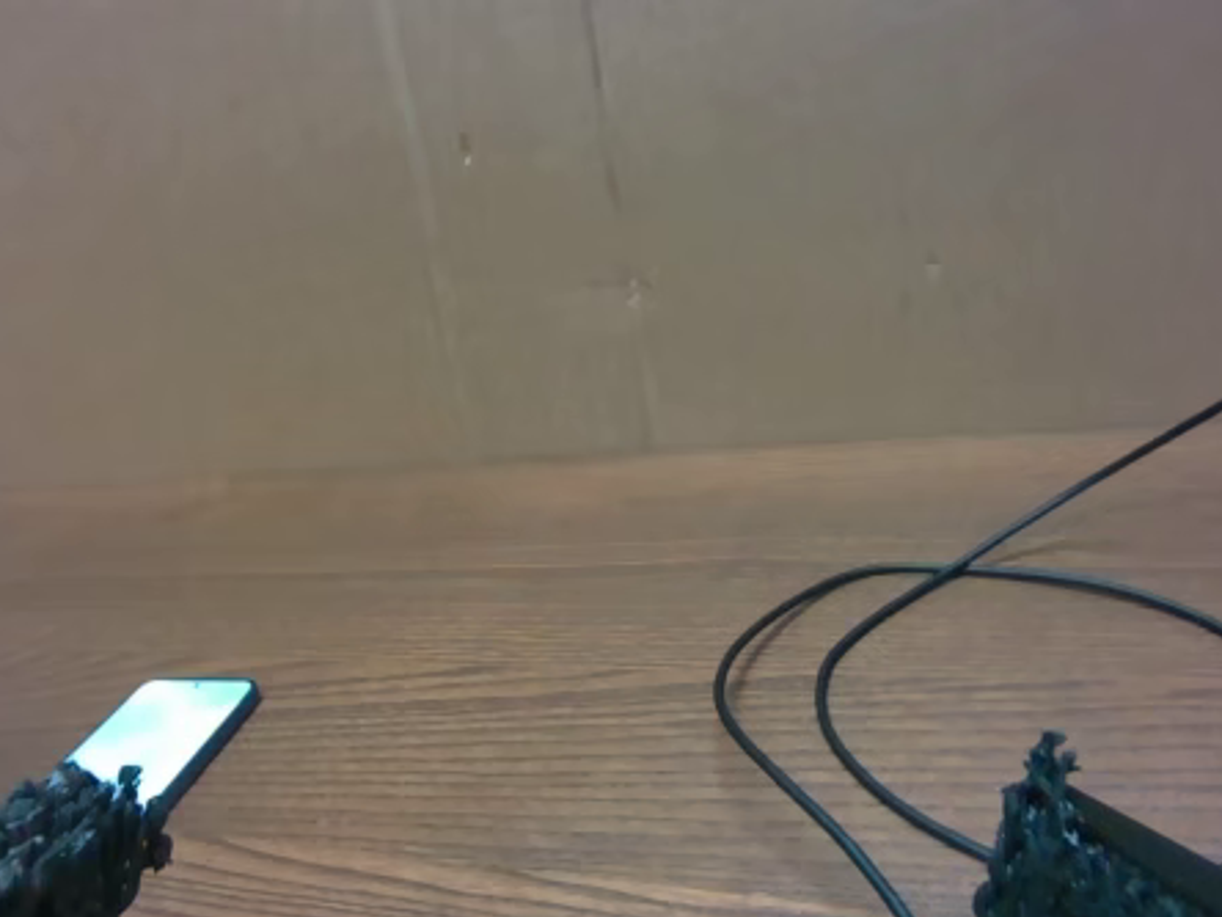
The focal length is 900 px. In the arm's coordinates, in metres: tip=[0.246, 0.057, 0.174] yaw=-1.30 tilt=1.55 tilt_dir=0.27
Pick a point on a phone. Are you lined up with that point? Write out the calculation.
Phone: at (169, 731)
Where the gripper would land, going straight down: below the image
Error right in the image ≈ -0.236 m
Error up in the image ≈ 0.269 m
Image right, in the arm's axes = (cos(yaw), sin(yaw)) = (cos(-1.30), sin(-1.30)) = (0.267, -0.964)
Image up, in the arm's axes = (-sin(yaw), cos(yaw)) = (0.964, 0.267)
Move = error right × image right + error up × image up = -0.236 × (0.267, -0.964) + 0.269 × (0.964, 0.267) = (0.196, 0.299) m
Goal = tip + move = (0.246, 0.057) + (0.196, 0.299) = (0.442, 0.356) m
Length of the move = √(0.196² + 0.299²) = 0.358 m
Lined up (within 0.02 m)? 0.358 ≥ 0.02, so no
